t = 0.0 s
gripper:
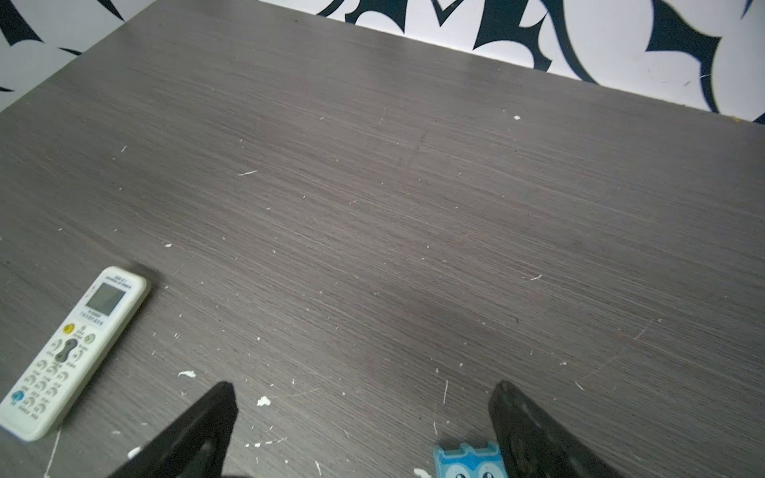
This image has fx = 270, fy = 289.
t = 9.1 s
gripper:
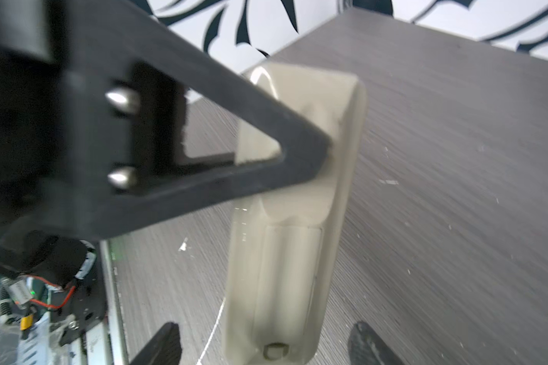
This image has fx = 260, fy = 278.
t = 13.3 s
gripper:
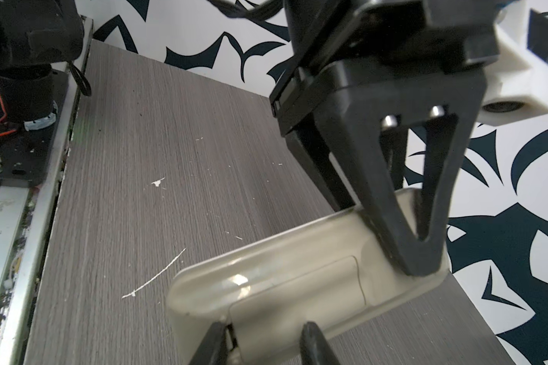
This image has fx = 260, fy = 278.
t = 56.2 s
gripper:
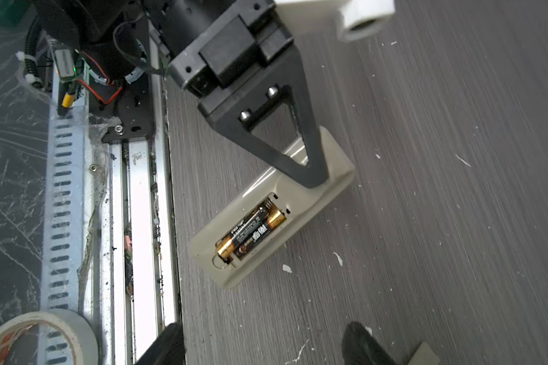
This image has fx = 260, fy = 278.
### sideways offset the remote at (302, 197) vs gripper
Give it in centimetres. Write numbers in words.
Right three centimetres

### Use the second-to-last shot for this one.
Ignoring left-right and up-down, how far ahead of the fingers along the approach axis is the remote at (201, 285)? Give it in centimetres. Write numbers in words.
One centimetre

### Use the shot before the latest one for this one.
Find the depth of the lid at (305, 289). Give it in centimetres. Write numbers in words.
Ten centimetres

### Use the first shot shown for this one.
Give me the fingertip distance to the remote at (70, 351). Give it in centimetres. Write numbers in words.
Twenty-nine centimetres

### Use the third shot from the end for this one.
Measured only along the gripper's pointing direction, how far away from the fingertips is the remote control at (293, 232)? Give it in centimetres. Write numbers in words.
One centimetre

